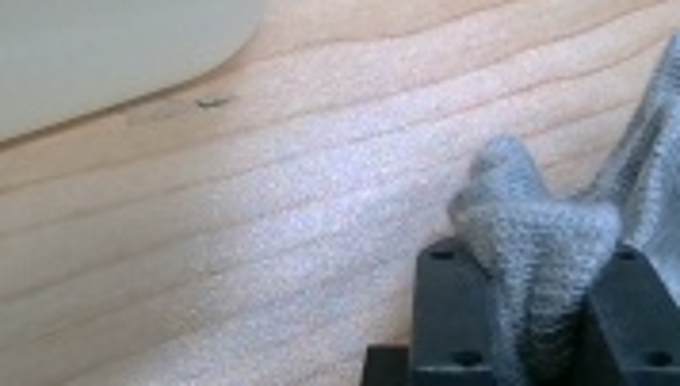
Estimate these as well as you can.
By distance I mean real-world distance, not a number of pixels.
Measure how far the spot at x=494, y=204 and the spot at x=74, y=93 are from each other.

61 mm

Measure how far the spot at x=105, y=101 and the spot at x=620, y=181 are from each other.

76 mm

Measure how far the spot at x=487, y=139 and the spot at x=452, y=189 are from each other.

14 mm

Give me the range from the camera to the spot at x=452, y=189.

143 mm

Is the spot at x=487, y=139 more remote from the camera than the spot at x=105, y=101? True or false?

true

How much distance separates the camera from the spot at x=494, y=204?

96 mm

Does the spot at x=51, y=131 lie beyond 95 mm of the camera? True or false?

true

